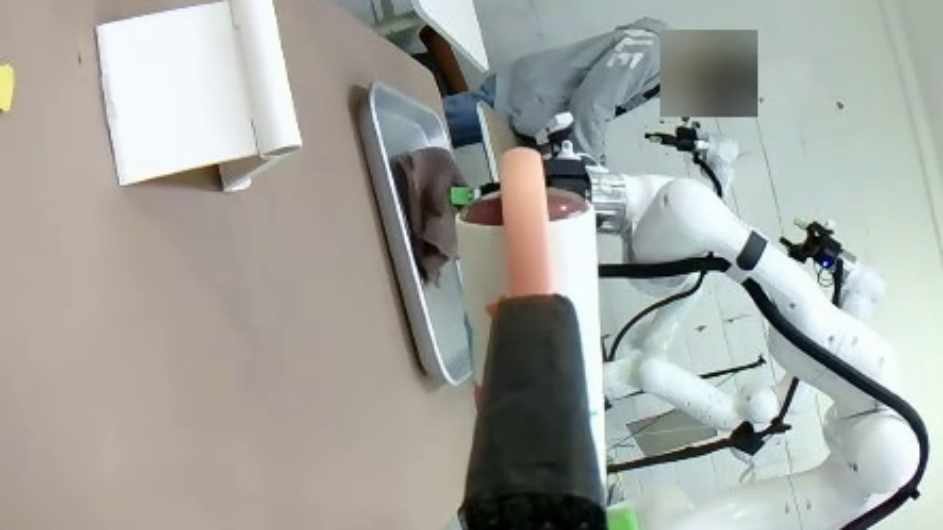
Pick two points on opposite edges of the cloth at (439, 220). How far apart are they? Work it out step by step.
True span ≈ 15.1 cm
Opposite edges: (420, 150), (451, 259)
Span in pixels = √((451 - 420)² + (259 - 150)²) = 113 px
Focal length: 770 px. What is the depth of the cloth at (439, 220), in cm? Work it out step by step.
Distance = focal length · true span / span in pixels = 770 · 15.1 / 113 = 102.9 cm
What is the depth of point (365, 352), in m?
0.705
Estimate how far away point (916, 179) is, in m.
3.630
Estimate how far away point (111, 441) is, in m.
0.346
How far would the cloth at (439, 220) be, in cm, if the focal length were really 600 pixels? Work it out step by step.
Distance = focal length · true span / span in pixels = 600 · 15.1 / 113 = 80.2 cm
